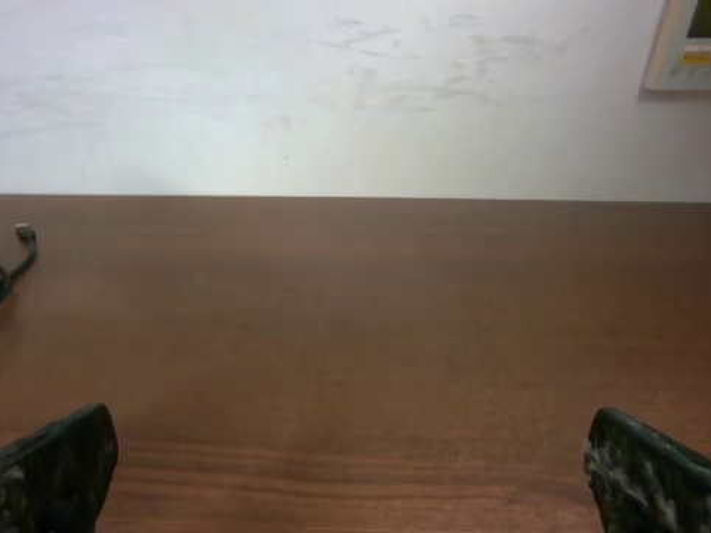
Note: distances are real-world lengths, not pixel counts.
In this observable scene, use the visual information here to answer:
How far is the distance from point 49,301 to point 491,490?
39.1 centimetres

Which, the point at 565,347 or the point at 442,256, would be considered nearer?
the point at 565,347

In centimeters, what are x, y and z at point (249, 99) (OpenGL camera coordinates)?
(-12.6, 19.9, -57.0)

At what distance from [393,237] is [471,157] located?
16.7 cm

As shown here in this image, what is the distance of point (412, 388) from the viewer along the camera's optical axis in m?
0.339

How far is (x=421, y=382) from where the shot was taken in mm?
345

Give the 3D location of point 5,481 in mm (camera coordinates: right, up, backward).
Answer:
(-48, -30, -65)

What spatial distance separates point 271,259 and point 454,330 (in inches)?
7.87

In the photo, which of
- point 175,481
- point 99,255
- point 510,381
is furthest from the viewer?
point 99,255

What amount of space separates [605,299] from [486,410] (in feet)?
0.639

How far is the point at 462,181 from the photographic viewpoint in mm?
627

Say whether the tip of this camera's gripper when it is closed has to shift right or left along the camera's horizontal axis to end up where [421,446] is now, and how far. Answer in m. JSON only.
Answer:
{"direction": "right", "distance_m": 0.042}

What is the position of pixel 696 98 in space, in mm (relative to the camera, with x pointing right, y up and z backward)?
(414, 204, -582)

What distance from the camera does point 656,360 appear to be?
1.214 ft

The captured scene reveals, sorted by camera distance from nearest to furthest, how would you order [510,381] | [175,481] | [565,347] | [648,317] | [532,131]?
[175,481]
[510,381]
[565,347]
[648,317]
[532,131]

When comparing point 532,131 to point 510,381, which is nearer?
point 510,381

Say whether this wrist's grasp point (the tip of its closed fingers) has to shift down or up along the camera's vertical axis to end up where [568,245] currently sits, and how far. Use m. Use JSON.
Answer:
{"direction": "up", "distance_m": 0.058}

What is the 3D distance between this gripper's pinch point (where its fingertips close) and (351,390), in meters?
0.248

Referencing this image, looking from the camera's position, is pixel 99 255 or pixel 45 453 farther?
pixel 99 255

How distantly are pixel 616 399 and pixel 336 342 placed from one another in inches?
8.05

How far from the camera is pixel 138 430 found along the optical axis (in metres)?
0.303

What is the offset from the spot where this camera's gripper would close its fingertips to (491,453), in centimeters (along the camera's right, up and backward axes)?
(8.4, -8.0, -19.9)

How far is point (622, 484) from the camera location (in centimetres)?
8.4

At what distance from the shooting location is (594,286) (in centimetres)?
46.0

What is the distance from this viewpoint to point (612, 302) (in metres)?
0.436

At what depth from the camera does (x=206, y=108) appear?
575 millimetres

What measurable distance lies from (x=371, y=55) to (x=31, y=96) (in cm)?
40.9
